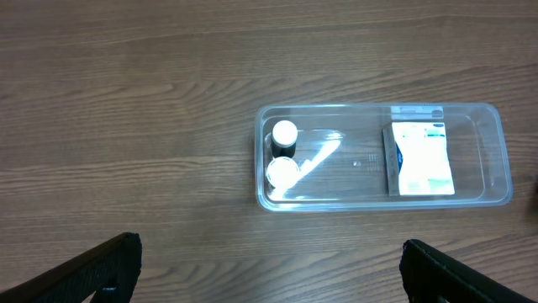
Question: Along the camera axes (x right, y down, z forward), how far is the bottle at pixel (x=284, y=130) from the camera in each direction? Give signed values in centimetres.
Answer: (1.6, -2.6, 31.8)

